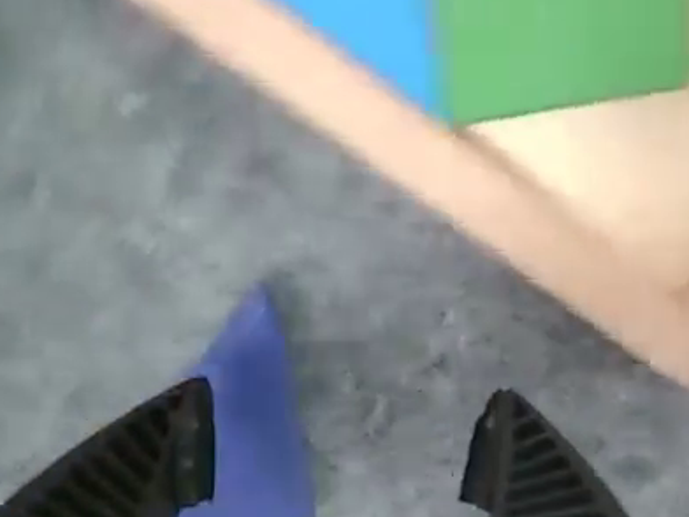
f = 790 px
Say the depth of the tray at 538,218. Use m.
About 0.127 m.

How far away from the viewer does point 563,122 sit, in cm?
About 12.3 cm.

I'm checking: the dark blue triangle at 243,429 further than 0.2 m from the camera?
No.

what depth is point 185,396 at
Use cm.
About 11.6 cm.

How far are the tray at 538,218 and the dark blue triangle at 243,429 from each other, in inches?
About 2.4 in.

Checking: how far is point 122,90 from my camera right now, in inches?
About 4.7 in.

